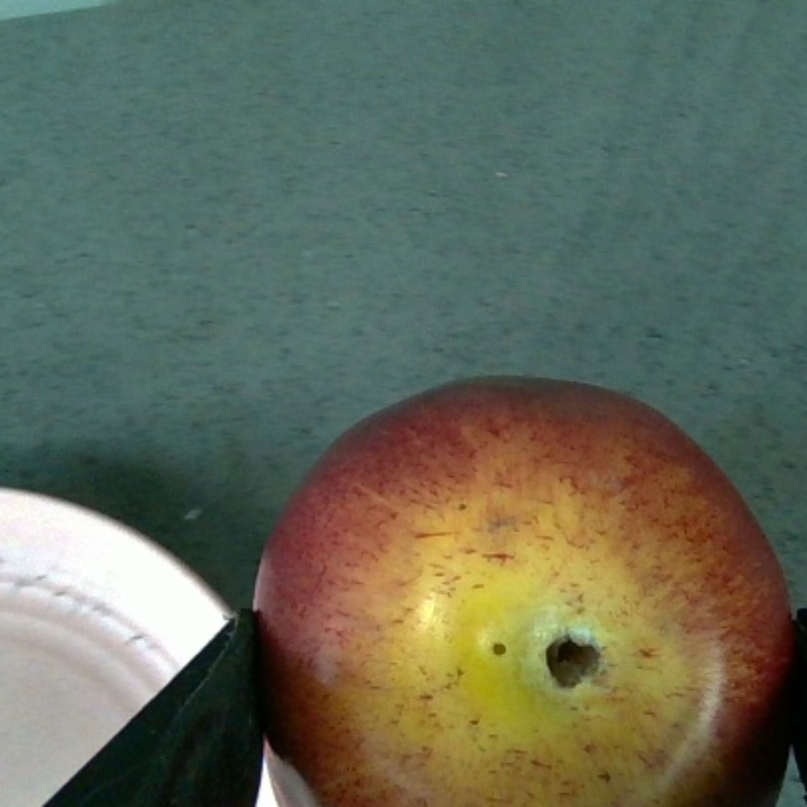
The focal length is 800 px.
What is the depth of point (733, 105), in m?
0.410
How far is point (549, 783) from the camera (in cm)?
8.2
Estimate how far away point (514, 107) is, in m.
0.389
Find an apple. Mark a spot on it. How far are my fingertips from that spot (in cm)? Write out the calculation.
Where the fingertips would meet: pixel (514, 642), depth ≈ 10.2 cm
Apple: pixel (522, 601), depth ≈ 8.5 cm
Forward = object depth - fingertip depth = 8.5 - 10.2 = -1.7 cm
Right of the fingertips ≈ 0.0 cm
Down from the fingertips ≈ -0.8 cm
Distance = sqrt(forward^2 + right^2 + down^2) = sqrt((-1.7)^2 + 0.0^2 + (-0.8)^2) = 1.9 cm
